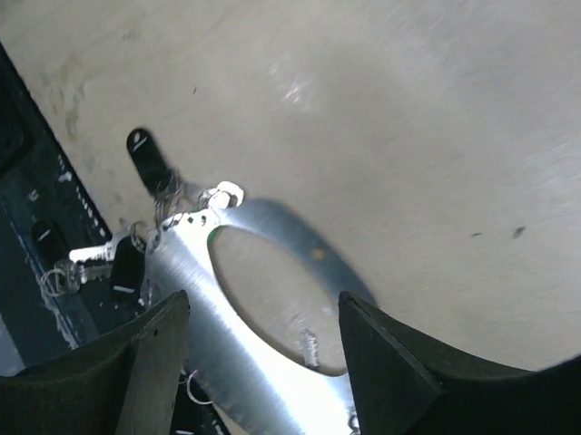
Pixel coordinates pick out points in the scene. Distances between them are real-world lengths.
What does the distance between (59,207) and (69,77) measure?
98 mm

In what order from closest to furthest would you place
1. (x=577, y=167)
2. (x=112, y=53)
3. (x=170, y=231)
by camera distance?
1. (x=577, y=167)
2. (x=170, y=231)
3. (x=112, y=53)

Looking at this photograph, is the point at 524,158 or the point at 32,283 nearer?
the point at 524,158

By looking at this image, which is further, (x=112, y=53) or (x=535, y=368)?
(x=112, y=53)

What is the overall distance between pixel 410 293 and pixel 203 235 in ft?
0.427

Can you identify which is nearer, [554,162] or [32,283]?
[554,162]

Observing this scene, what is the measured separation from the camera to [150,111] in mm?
268

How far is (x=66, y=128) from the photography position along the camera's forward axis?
0.286 m

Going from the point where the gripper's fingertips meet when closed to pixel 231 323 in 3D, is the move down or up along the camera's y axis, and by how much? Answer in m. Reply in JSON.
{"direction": "down", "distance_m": 0.039}

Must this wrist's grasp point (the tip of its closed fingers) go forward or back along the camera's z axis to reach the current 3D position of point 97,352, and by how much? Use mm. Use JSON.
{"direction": "back", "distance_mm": 63}

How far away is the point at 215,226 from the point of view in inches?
9.89

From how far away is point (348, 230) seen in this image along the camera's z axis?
0.761 ft

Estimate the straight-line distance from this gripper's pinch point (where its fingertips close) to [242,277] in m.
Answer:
0.101

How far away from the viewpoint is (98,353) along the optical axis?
82 millimetres

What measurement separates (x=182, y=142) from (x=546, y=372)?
0.249m

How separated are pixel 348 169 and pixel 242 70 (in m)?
0.094

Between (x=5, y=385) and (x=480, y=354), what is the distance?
222 mm

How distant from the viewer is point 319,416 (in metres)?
0.230

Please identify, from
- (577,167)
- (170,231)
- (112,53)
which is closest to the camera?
(577,167)

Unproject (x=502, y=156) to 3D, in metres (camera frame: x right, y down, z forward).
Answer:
(0.112, -0.032, 0.214)

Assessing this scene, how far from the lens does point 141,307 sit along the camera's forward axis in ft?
0.856

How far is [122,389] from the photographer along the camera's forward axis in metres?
0.077

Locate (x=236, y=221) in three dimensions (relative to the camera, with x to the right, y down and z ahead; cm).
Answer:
(-3.5, 0.3, 24.9)

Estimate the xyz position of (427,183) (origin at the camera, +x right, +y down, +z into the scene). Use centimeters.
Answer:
(7.5, -1.9, 22.3)

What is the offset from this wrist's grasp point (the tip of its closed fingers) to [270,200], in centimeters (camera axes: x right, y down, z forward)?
(-0.2, -3.9, 9.7)

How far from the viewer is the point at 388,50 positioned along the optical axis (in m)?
0.231

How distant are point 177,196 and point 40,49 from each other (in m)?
0.171
